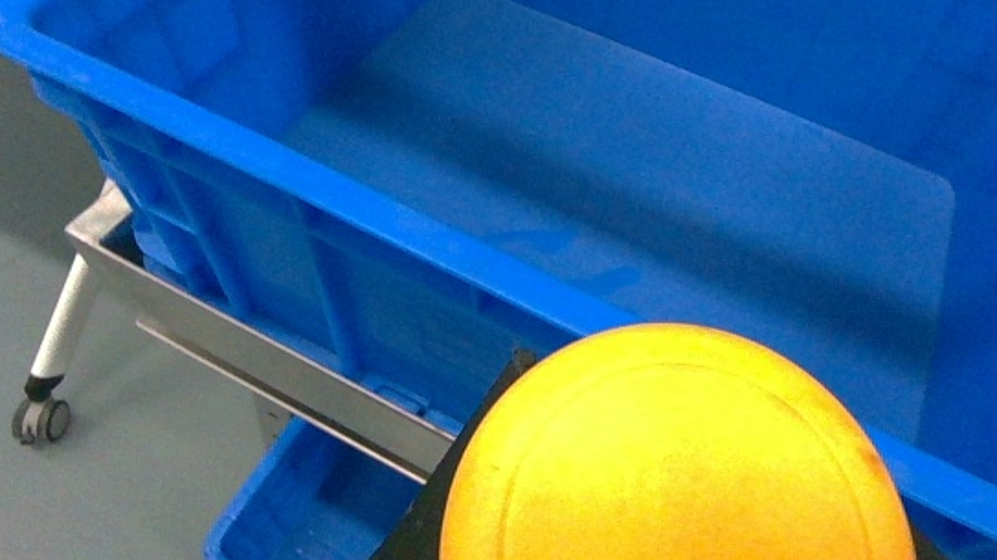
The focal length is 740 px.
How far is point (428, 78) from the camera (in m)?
0.495
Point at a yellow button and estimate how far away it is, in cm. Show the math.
Pixel: (680, 487)
Endpoints: (452, 483), (893, 483)
Span in pixels = 893 - 452 = 441 px
Physical span: about 3.9 cm
Distance = focal length * physical span / span in pixels = 740 * 3.9 / 441 = 6.5 cm
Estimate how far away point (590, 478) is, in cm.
6.1
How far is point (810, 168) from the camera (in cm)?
48.0
